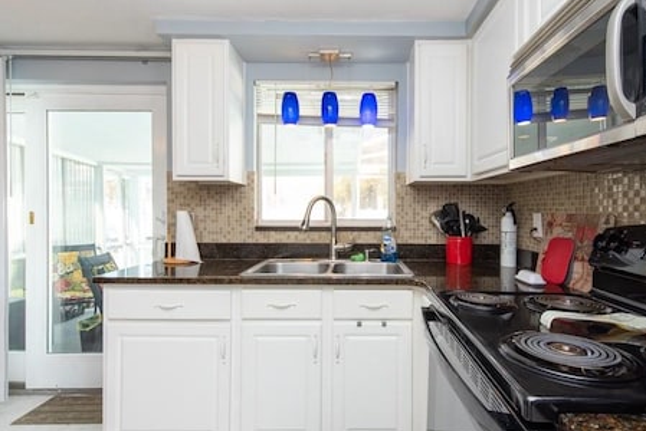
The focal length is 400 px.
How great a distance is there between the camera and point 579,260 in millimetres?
1598

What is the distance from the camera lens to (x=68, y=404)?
8.71ft

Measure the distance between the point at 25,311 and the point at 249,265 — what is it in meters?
1.68

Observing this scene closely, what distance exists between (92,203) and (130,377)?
139 cm

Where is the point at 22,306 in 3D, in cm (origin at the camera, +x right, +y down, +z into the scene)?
(-203, 62, 292)

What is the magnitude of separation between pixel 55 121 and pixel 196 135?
1.23 meters

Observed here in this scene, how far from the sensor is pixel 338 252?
2489 mm

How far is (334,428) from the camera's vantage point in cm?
189

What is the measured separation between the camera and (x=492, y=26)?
5.88 feet

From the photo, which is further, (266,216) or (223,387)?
(266,216)

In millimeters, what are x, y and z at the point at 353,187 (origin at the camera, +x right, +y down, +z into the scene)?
(210, -185, 2632)

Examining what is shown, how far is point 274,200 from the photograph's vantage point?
2.67 meters

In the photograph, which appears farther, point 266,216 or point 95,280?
point 266,216

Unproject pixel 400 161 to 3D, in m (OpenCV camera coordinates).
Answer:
(0.51, -0.35, 2.56)

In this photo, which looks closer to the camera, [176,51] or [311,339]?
[311,339]

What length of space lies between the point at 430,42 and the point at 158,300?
75.3 inches

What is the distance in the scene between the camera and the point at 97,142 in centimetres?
284

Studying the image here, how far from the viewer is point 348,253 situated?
8.23ft

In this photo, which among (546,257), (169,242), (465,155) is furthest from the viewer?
(169,242)

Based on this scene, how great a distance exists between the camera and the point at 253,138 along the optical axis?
8.68 ft

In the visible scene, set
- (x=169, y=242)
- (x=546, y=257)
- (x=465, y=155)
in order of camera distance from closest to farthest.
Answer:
(x=546, y=257), (x=465, y=155), (x=169, y=242)

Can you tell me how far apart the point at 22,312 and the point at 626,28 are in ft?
11.7

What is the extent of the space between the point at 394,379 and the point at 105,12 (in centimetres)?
240
